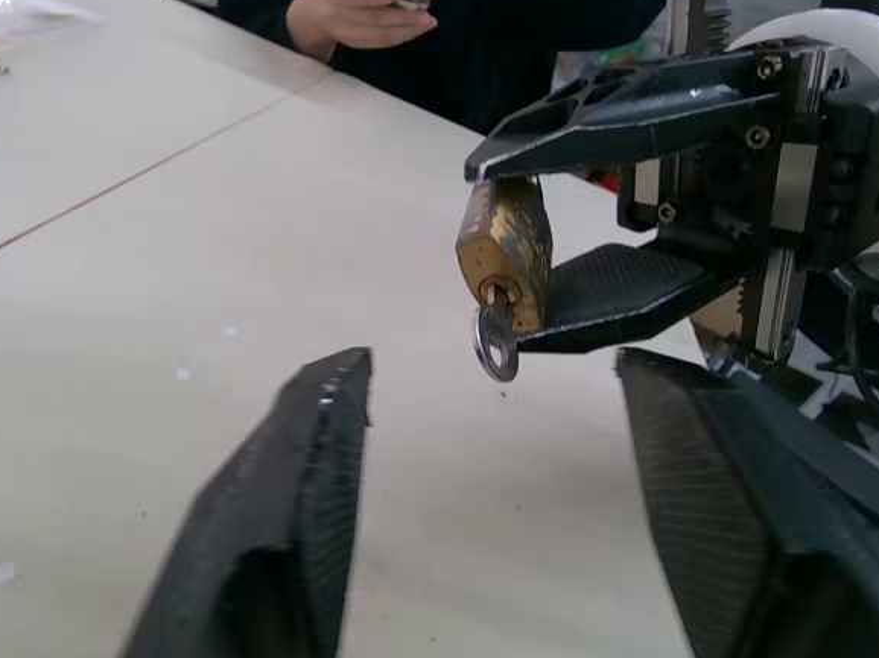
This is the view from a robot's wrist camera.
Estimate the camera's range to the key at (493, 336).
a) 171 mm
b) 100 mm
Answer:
b
